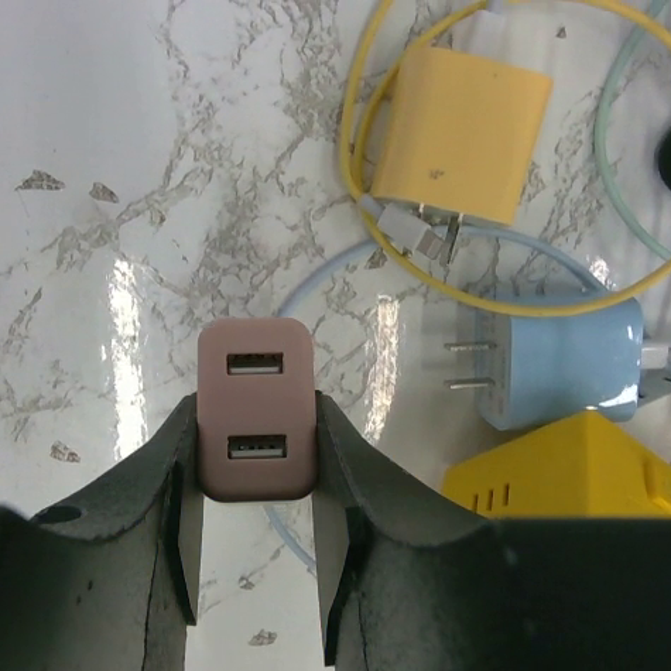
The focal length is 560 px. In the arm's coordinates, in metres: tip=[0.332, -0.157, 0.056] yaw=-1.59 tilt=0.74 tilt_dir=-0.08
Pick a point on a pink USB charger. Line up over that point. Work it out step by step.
Pink USB charger: pixel (256, 430)
Where the gripper would land: (261, 410)
Gap right in the image ≈ -0.003 m
Gap up in the image ≈ 0.003 m
Image right, in the arm's axes = (cos(yaw), sin(yaw)) = (cos(-1.59), sin(-1.59)) = (-0.019, -1.000)
Image up, in the arm's axes = (-sin(yaw), cos(yaw)) = (1.000, -0.019)
Move = gap right * image right + gap up * image up = -0.003 * (-0.019, -1.000) + 0.003 * (1.000, -0.019) = (0.003, 0.003) m
Goal = tip + move = (0.332, -0.157) + (0.003, 0.003) = (0.335, -0.154) m
Distance to move = sqrt(0.003^2 + 0.003^2) = 0.004 m
Lined up before the move (within 0.02 m)? 0.004 < 0.02, so yes
